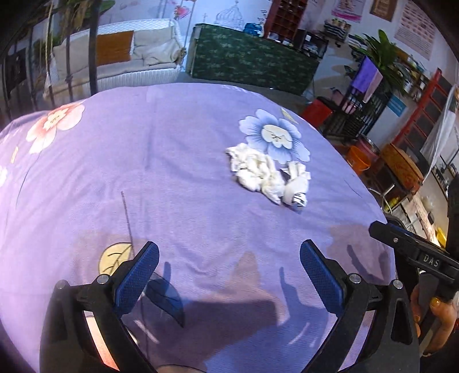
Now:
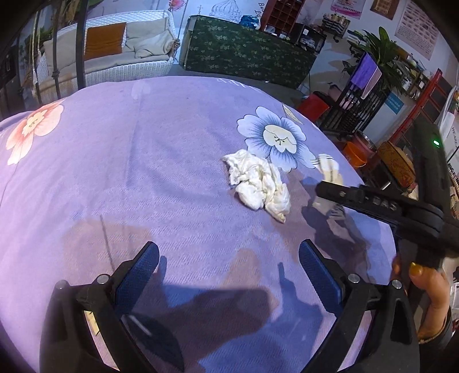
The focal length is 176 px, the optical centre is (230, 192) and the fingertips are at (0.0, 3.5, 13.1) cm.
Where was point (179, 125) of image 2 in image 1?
[188, 124]
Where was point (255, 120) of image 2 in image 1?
[255, 121]
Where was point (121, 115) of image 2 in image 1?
[137, 115]
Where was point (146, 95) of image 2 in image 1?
[159, 99]
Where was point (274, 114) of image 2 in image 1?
[272, 116]
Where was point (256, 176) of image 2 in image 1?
[253, 164]
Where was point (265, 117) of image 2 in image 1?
[264, 118]
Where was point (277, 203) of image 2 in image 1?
[271, 186]
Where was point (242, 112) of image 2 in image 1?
[244, 113]
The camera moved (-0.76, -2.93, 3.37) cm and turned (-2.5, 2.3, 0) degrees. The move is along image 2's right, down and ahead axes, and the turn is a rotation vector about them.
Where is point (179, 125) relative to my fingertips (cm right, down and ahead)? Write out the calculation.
In image 1: (188, 124)
Lens distortion: small
Without the rotation = (188, 124) rotated by (2.5, -2.3, 0) degrees = (180, 114)
Shift in y = 114 − 125 = -11 px
Pixels from centre = 114 − 192 = -78 px
Depth = (focal length × move down − pixels from centre × move ahead) / shift = (176 × (-2.93) − (-78) × 3.37) / (-11) = (-515.68 − (-262.86)) / (-11) = -252.82 / (-11) = 23.0 cm
Right of the camera ≈ -7.2 cm
Down from the camera ≈ -9.5 cm
From the fingertips = (right, down, depth) − fingertips = (-7.2, -9.5, 23.0) − (0.0, 3.5, 13.1) = (-7.2, -13.0, 9.9) cm
Between the fingers? no
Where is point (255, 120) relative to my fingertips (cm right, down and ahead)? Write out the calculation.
In image 1: (255, 121)
Lens distortion: small
Without the rotation = (255, 121) rotated by (2.5, -2.3, 0) degrees = (248, 112)
Shift in y = 112 − 120 = -8 px, too small to triangulate
Depth by eye ≈ 28.0 cm
Right of the camera ≈ 4.2 cm
Down from the camera ≈ -12.3 cm
From the fingertips = (right, down, depth) − fingertips = (4.2, -12.3, 28.0) − (0.0, 3.5, 13.1) = (4.2, -15.8, 14.9) cm
Between the fingers? no
